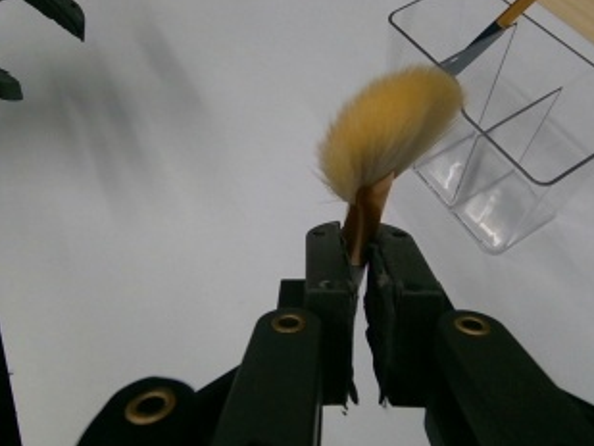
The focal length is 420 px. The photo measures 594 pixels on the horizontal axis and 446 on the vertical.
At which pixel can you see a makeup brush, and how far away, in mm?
[383,139], 90 mm

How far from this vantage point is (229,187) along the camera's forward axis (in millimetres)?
317

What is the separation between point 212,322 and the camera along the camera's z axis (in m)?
0.272

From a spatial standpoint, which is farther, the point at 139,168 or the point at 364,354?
the point at 139,168

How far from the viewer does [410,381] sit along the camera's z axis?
0.078 metres

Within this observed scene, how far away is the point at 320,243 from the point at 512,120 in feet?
0.551

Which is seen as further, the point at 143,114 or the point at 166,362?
the point at 143,114

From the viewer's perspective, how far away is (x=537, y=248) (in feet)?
0.860

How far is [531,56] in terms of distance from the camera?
9.01 inches

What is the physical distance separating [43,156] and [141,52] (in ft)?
0.431

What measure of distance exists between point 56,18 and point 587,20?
1.452 ft

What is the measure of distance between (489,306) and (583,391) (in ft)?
0.212

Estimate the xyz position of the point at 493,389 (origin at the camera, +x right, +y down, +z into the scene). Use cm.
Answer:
(2.7, 2.3, 5.6)

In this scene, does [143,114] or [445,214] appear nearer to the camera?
[445,214]

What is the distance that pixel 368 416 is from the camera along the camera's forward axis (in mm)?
234

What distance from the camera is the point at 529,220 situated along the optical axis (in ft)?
0.745

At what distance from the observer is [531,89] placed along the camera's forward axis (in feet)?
0.785

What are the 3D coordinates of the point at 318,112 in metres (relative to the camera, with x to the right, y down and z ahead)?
(0.017, -0.089, 0.337)
